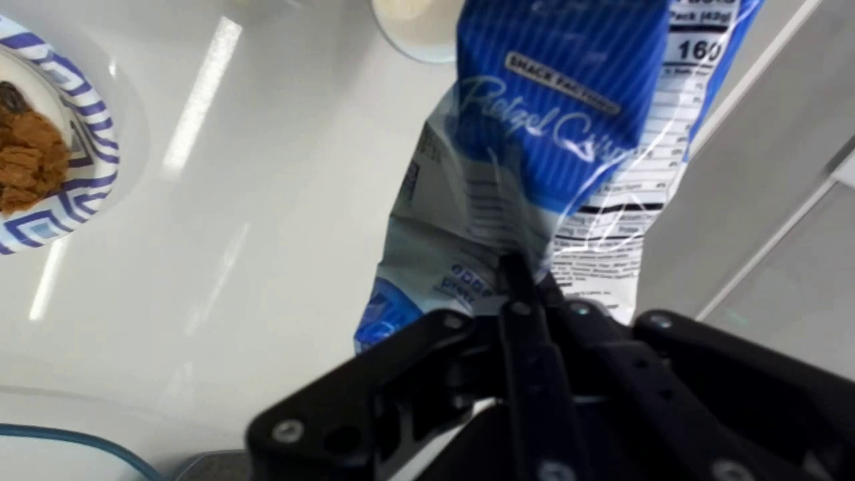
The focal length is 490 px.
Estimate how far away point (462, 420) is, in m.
0.122
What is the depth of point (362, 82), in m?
0.379
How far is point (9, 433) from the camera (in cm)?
37.6
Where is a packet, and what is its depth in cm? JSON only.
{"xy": [550, 157], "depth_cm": 12.2}
